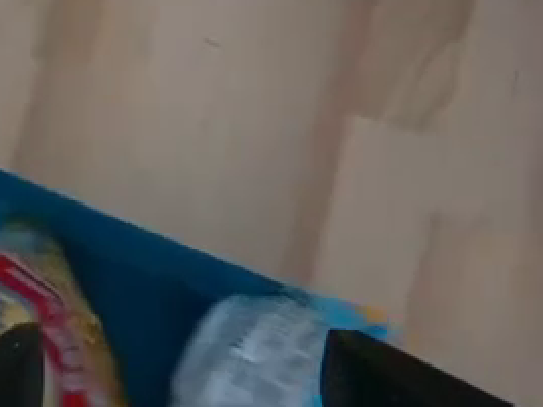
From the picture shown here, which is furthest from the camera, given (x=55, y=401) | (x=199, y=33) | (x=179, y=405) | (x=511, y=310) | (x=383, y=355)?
(x=511, y=310)

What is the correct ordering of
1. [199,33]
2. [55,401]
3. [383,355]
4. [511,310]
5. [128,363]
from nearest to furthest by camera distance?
[383,355]
[55,401]
[128,363]
[199,33]
[511,310]

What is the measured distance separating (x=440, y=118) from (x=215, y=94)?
10.6 centimetres

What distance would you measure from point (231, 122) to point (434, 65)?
0.101 meters

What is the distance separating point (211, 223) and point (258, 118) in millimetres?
52

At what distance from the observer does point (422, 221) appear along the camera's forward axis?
0.320 metres

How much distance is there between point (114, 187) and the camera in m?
0.277

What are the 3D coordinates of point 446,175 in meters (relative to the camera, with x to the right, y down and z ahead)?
(0.078, -0.012, 0.326)

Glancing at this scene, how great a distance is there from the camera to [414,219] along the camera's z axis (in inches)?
12.55

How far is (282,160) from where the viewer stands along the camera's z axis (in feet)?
0.992

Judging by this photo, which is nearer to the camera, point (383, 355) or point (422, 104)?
point (383, 355)

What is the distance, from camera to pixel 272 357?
0.699ft

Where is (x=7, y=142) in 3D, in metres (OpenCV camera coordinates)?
(-0.112, -0.026, 0.265)

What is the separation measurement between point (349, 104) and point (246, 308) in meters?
0.125

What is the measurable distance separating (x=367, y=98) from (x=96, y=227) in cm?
13.8

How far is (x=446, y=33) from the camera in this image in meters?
0.334

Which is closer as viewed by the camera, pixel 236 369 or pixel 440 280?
pixel 236 369

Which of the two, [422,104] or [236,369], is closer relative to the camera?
[236,369]

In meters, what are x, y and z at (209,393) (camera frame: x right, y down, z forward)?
(-0.021, 0.063, 0.216)

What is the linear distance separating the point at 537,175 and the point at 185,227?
0.558 ft

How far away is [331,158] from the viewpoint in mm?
310

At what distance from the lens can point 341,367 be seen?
10.0cm

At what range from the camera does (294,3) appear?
0.313 metres
